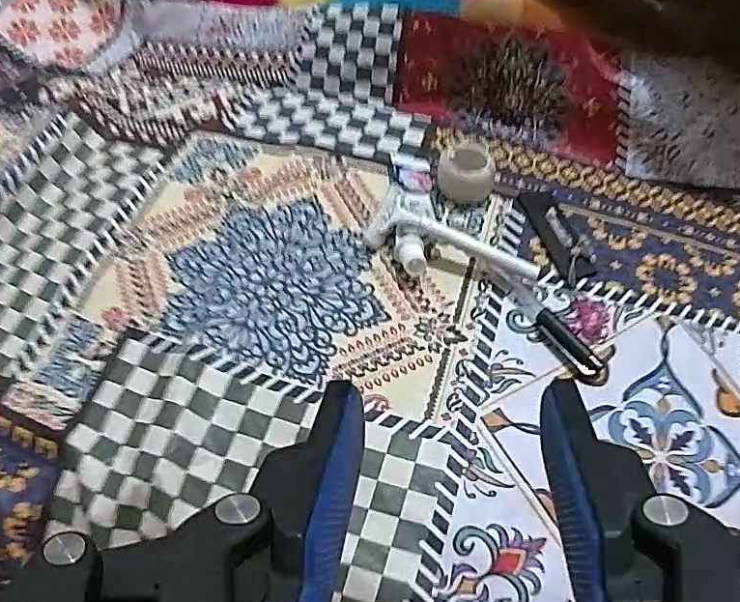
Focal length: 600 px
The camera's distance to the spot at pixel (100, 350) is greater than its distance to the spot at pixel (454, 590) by 0.07m.
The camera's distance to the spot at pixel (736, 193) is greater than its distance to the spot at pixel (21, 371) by 0.13m.
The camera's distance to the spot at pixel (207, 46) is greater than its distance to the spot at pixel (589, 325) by 0.24m.
